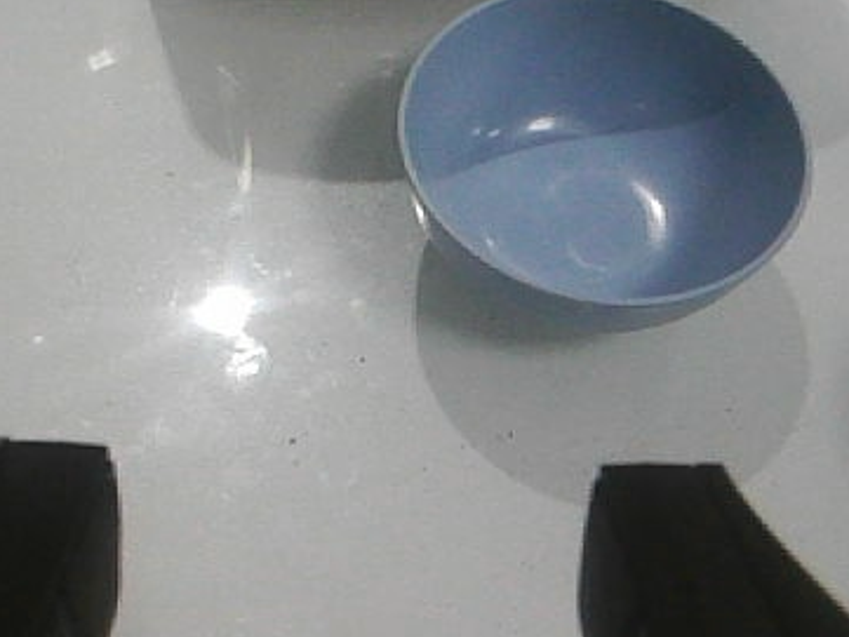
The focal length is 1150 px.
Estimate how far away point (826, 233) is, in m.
0.430
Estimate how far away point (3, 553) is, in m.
0.097
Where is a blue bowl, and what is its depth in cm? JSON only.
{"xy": [605, 151], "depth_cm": 43.7}
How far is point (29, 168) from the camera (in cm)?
43.6
